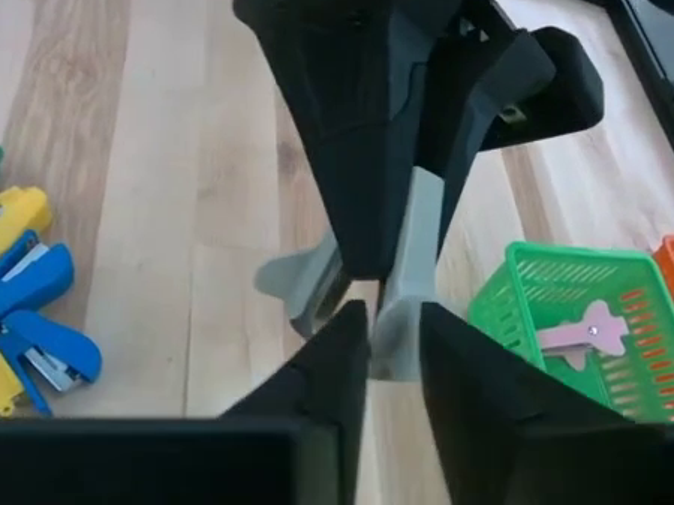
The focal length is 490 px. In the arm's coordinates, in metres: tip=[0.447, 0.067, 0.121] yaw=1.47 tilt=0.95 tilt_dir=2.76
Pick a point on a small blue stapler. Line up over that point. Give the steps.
Small blue stapler: at (29, 277)
Going straight down, the gripper lands at: (395, 321)
Offset right in the picture ≈ -0.102 m
Offset up in the picture ≈ 0.044 m
Picture right, in the arm's axes = (cos(yaw), sin(yaw)) = (cos(1.47), sin(1.47)) = (0.101, 0.995)
Picture up, in the arm's axes = (-sin(yaw), cos(yaw)) = (-0.995, 0.101)
Move = offset right × picture right + offset up × picture up = -0.102 × (0.101, 0.995) + 0.044 × (-0.995, 0.101) = (-0.054, -0.097) m
Goal = tip + move = (0.447, 0.067) + (-0.054, -0.097) = (0.393, -0.030) m
Length of the move = √((-0.054)² + (-0.097)²) = 0.111 m
Lined up before moving (within 0.02 m)? 0.111 ≥ 0.02, so no
